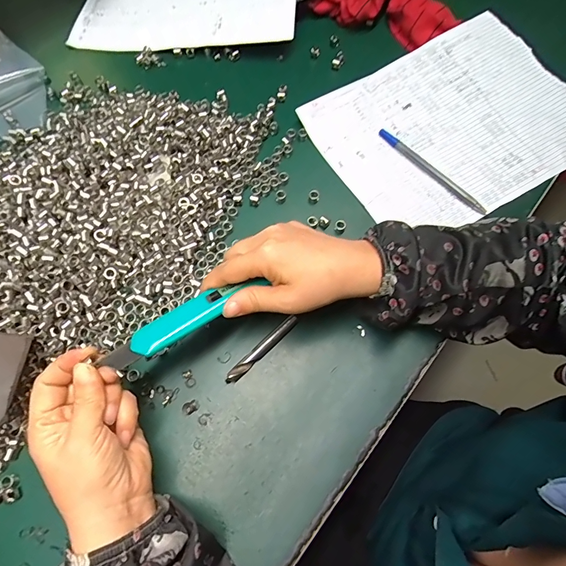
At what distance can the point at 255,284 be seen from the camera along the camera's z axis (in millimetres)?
284

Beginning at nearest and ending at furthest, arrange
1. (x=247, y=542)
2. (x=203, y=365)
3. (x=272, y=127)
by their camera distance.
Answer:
(x=247, y=542) < (x=203, y=365) < (x=272, y=127)

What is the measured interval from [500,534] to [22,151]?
53.2 cm

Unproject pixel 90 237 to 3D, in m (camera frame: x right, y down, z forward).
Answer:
(-0.177, -0.042, 0.342)

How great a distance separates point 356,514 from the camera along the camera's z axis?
435mm

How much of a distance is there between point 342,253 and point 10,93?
457mm

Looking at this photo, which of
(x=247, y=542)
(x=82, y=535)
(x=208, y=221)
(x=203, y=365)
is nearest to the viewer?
(x=82, y=535)

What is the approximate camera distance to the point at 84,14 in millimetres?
507

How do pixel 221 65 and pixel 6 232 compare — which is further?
pixel 221 65

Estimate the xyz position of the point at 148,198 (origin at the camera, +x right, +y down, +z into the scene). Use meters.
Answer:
(-0.133, -0.084, 0.370)

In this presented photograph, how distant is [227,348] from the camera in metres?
0.326

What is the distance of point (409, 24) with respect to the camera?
0.457m

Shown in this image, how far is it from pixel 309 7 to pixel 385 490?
1.982ft

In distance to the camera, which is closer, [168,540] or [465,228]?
[168,540]

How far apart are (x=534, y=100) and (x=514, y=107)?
0.030 meters

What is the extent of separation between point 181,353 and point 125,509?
12.3cm

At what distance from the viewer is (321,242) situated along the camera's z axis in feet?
0.922

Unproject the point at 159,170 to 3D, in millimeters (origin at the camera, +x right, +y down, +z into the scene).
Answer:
(-128, -117, 388)

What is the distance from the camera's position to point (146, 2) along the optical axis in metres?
0.502

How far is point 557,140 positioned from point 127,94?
481mm

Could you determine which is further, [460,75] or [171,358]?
[460,75]

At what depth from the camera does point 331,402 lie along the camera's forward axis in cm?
30.9

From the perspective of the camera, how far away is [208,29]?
18.32 inches
